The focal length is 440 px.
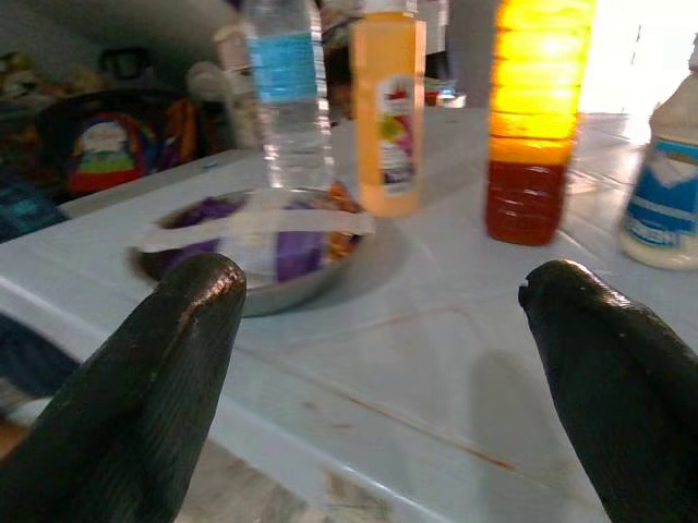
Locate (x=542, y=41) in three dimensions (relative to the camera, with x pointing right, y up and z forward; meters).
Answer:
(0.121, 0.134, 0.275)

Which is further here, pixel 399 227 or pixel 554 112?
pixel 399 227

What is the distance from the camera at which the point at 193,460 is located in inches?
2.91

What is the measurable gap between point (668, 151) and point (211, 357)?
309 millimetres

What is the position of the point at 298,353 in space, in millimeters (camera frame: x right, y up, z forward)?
(-26, -50, 231)

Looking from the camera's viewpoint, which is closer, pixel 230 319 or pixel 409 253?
pixel 230 319

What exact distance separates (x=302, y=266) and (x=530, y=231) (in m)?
0.17

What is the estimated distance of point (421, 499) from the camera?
0.512 ft

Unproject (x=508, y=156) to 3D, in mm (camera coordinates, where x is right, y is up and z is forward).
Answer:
(114, 72, 315)

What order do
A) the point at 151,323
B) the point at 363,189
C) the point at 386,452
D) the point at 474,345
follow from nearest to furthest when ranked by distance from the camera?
the point at 151,323 → the point at 386,452 → the point at 474,345 → the point at 363,189

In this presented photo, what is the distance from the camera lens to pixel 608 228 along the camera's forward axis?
0.35m

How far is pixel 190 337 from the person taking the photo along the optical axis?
2.72 inches

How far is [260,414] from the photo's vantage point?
19.6 cm

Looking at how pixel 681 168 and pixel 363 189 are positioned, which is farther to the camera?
pixel 363 189

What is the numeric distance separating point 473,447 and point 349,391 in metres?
0.06

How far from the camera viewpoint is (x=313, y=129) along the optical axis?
0.40m

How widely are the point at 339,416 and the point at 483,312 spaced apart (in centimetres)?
10.9

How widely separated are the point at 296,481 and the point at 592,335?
0.16m

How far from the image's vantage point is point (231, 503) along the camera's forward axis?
934 mm

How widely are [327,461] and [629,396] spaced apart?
132 millimetres

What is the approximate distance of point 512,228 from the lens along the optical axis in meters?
0.33

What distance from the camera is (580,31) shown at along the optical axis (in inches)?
10.40

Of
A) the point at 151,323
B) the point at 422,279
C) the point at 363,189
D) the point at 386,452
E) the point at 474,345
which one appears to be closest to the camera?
the point at 151,323
